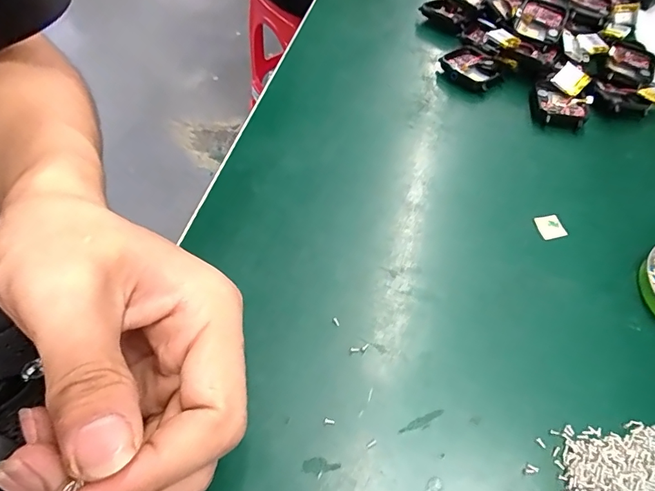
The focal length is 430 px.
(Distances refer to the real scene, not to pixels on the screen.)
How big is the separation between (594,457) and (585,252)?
0.11m

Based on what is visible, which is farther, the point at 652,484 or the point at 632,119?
the point at 632,119

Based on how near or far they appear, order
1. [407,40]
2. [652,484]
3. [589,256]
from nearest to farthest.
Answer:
[652,484] → [589,256] → [407,40]

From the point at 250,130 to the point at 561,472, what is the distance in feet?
0.85

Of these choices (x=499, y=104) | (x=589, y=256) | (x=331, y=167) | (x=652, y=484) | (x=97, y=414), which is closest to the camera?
(x=97, y=414)

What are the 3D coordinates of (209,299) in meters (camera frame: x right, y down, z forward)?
(-0.038, 0.018, 0.144)

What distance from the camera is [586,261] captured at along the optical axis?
0.23m

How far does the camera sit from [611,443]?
173 millimetres

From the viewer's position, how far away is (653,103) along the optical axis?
0.29 meters

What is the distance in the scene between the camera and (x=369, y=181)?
26.9 centimetres

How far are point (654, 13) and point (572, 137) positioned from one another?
0.25m

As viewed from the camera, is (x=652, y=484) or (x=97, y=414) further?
(x=652, y=484)

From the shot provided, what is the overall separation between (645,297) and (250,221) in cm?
21.8

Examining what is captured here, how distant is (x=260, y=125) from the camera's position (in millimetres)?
300

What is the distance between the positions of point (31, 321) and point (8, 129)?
0.560 ft

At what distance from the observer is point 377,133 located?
0.29 m

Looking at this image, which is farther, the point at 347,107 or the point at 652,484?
the point at 347,107

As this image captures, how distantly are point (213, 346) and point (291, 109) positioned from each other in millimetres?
220

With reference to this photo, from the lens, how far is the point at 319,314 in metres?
0.21

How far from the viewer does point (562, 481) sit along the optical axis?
16.7 cm

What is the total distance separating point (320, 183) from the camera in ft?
0.87

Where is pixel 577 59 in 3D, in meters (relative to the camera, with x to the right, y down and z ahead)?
(0.193, -0.143, 0.317)

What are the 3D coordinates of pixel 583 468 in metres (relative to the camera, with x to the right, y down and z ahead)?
(0.105, 0.091, 0.169)
